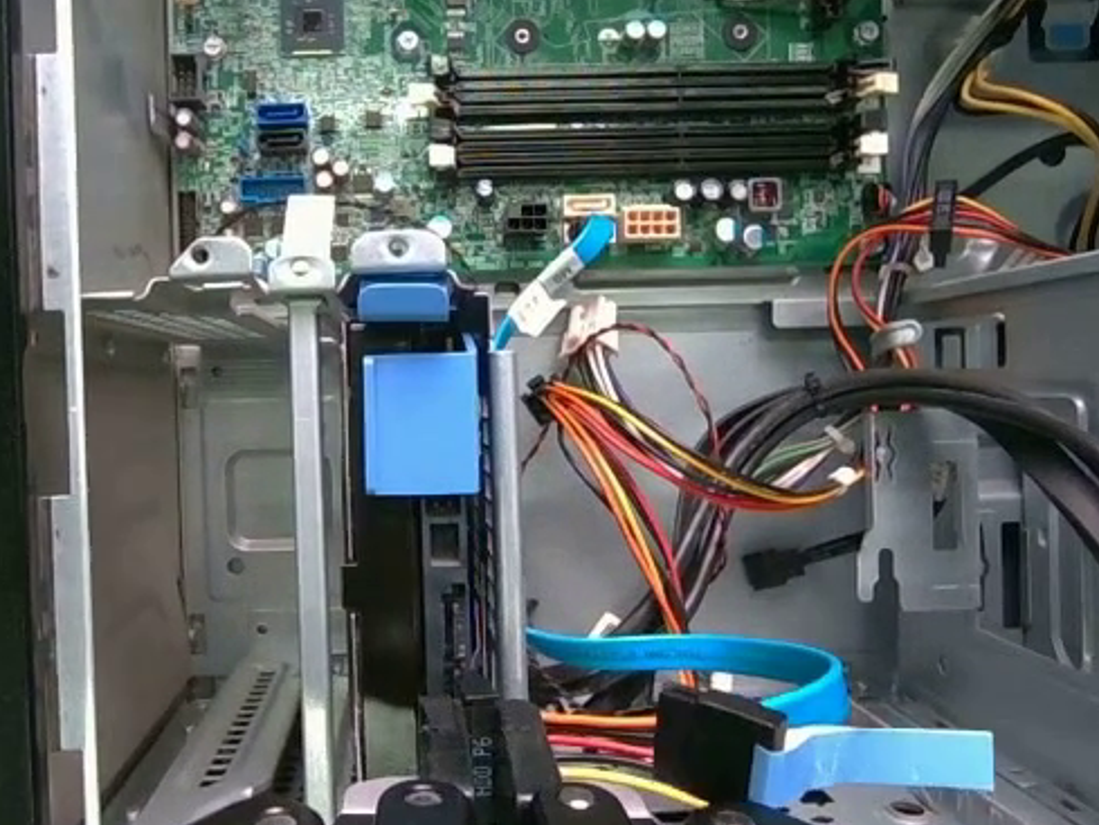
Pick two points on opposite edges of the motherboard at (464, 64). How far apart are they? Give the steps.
Physical span ≈ 23.4 cm
Opposite edges: (171, 64), (882, 64)
Span in the image = 882 − 171 = 711 px
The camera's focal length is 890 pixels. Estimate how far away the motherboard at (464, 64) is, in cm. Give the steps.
Depth = focal length × physical span ÷ span in the image = 890 × 23.4 ÷ 711 = 29.3 cm
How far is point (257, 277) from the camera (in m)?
0.163
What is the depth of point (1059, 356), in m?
0.226
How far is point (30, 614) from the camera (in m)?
0.147
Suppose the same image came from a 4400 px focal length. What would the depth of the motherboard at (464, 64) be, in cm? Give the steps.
Depth = focal length × physical span ÷ span in the image = 4400 × 23.4 ÷ 711 = 144.8 cm
